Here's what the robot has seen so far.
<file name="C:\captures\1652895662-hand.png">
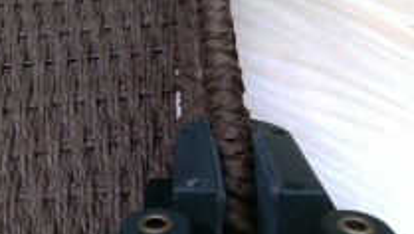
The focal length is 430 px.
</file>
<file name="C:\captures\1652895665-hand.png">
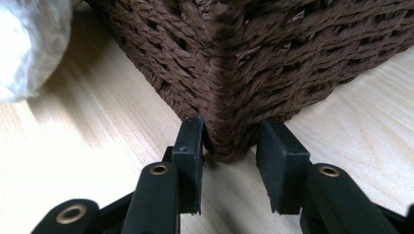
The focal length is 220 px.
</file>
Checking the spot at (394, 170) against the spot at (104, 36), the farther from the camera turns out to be the spot at (104, 36).
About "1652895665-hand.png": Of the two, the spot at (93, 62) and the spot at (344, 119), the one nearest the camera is the spot at (344, 119).
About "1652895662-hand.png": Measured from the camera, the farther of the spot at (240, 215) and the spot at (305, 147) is the spot at (305, 147).
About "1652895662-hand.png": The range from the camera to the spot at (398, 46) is 25.6 cm.
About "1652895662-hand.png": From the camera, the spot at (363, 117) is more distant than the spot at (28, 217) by 4.5 cm.
